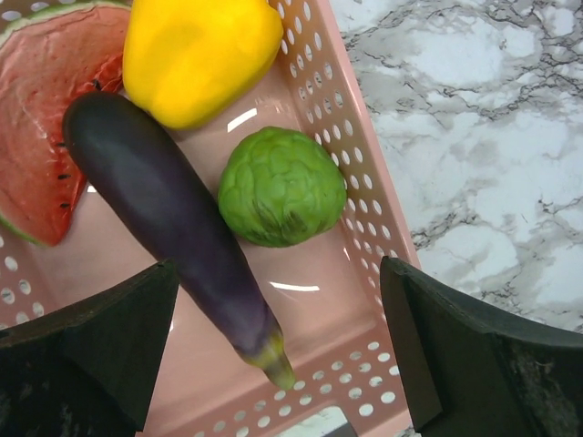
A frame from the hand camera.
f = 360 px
An instruction says 'move ___ from the aubergine near (132, 161) to reach the green fruit near (282, 191)' in the camera's view. Which word would make it wrong, left or right? -> left
A point further along the ray from the watermelon slice near (61, 52) past the yellow pepper near (195, 54) lies on which side of the yellow pepper near (195, 54), left or right? -> right
If the gripper swept sideways toward the yellow pepper near (195, 54), which of its sides, left or right, would the gripper reach first, as seen from the camera? -> right
